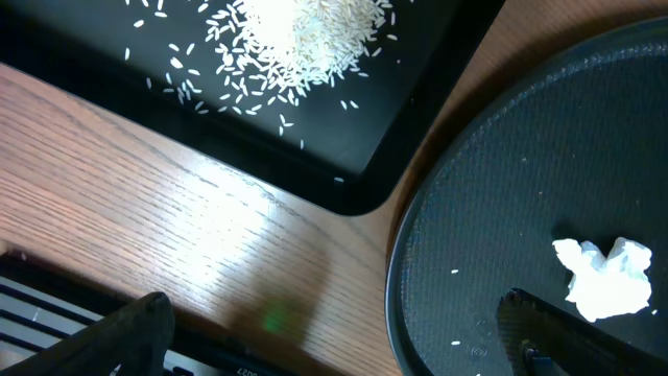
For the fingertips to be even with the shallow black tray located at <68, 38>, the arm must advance 14 cm.
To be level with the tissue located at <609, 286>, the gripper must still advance 12 cm.
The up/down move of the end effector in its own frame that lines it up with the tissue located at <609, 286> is 10 cm down.
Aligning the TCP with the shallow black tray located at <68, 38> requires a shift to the left.
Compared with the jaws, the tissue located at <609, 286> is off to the right.
